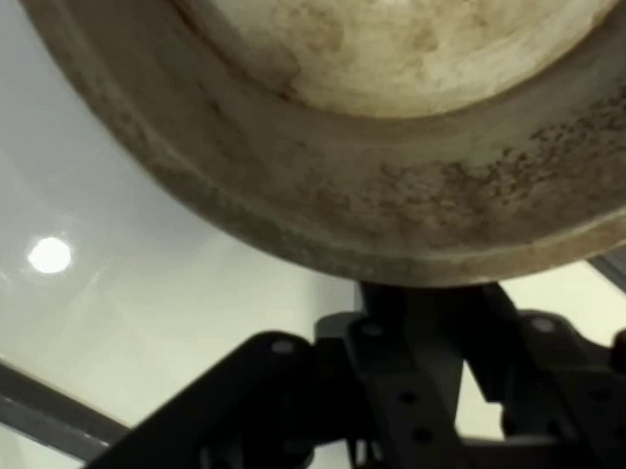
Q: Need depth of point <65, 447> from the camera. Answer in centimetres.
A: 20.4 cm
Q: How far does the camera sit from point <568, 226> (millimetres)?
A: 125 mm
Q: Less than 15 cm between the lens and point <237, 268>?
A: No
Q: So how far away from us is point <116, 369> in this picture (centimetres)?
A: 20.6 cm
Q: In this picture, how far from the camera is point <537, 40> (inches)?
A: 6.1 in
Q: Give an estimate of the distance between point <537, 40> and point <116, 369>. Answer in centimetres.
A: 16.0 cm
